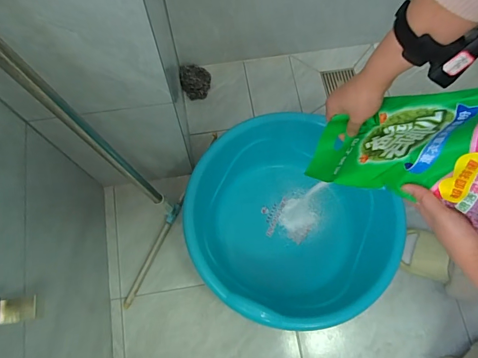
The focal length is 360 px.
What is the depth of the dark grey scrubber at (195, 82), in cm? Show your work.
Opposite edges: (193, 64), (193, 100)
Physical span ≈ 10.4 cm
Apparent span = 100 - 64 = 36 px
Depth = focal length * physical span / apparent span = 360 * 10.4 / 36 = 104.0 cm
